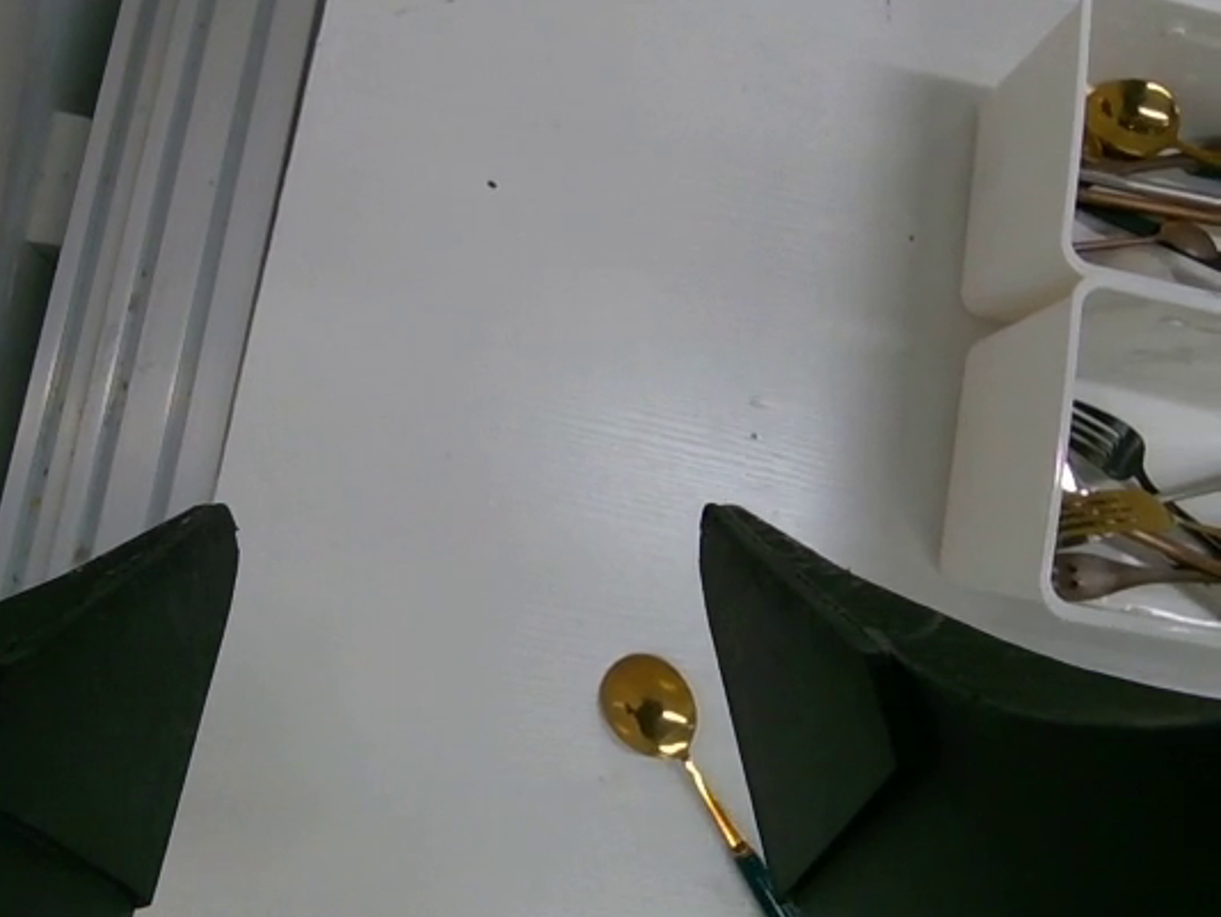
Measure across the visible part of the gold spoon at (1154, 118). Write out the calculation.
Physical span ≈ 3.6 cm
Endpoints: (1150, 156), (1158, 84)
Span in the image = √((1158 − 1150)² + (156 − 84)²) = 72 px
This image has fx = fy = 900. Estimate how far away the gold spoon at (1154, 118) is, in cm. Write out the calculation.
Depth = focal length × physical span ÷ span in the image = 900 × 3.6 ÷ 72 = 45.0 cm
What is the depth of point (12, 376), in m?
0.47
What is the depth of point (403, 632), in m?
0.41
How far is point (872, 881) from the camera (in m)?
0.08
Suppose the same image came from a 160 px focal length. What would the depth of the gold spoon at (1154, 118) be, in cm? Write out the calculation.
Depth = focal length × physical span ÷ span in the image = 160 × 3.6 ÷ 72 = 8.0 cm
